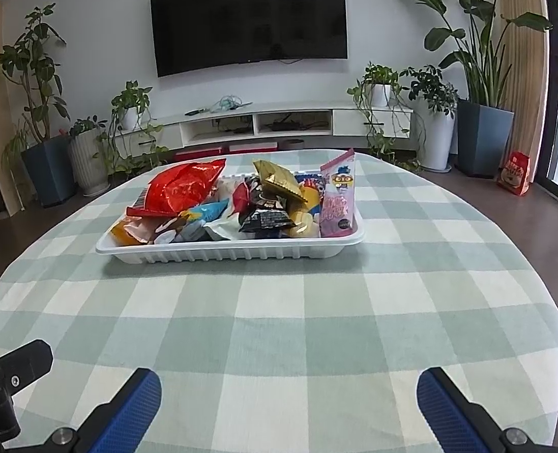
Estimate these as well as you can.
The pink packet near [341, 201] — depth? 12 inches.
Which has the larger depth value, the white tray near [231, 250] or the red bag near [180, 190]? The red bag.
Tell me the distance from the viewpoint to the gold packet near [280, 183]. 12 inches.
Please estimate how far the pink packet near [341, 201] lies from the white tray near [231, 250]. 4 inches.
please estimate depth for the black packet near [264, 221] 11 inches.
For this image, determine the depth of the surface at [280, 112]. 75 inches.
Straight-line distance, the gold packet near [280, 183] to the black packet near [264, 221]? 2 inches.
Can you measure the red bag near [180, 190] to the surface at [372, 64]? 85 inches.
